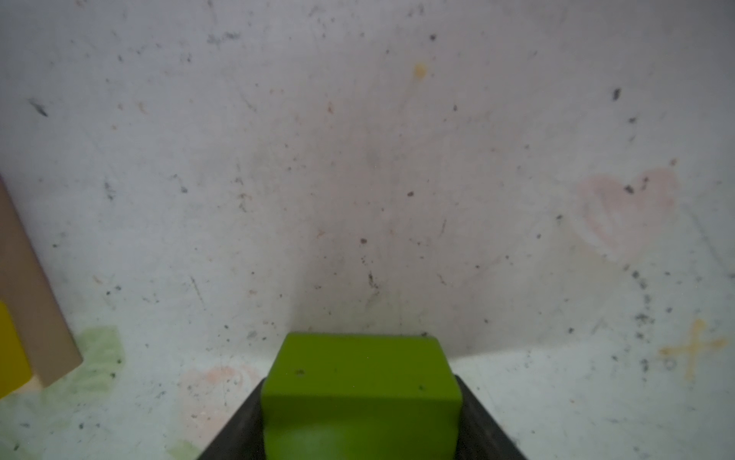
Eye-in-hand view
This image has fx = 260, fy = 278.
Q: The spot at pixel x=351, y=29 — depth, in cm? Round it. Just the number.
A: 8
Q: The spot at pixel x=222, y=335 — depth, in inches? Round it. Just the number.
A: 4
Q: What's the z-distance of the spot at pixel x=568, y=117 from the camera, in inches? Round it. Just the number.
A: 3
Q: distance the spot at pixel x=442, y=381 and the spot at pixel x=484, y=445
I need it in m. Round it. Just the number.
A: 0.02
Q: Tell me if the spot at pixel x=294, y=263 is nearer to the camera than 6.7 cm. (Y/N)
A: N
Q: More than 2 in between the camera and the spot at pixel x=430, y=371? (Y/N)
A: Y
